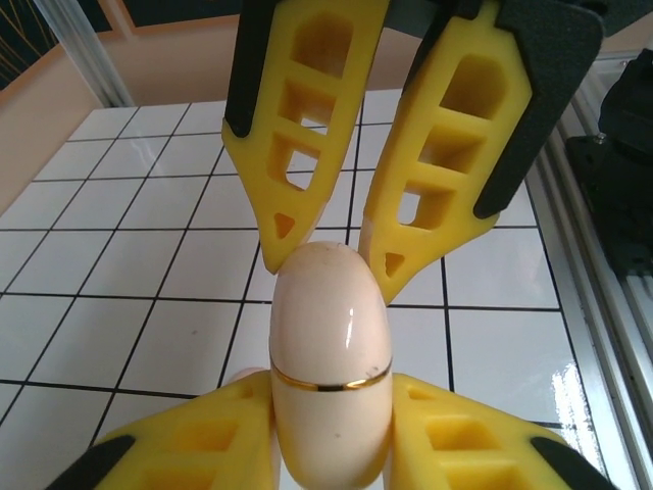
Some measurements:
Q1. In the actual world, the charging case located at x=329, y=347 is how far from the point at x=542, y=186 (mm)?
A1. Roughly 471 mm

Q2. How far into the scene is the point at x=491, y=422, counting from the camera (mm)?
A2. Roughly 67 mm

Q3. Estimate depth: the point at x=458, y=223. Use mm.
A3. Roughly 86 mm

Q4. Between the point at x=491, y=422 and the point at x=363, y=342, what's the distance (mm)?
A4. Roughly 25 mm

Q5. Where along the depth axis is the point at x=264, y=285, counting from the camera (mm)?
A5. Roughly 422 mm

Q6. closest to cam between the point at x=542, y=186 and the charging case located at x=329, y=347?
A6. The charging case located at x=329, y=347

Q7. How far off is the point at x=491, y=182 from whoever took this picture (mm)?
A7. Roughly 82 mm

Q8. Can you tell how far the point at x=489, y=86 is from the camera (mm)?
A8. Roughly 78 mm

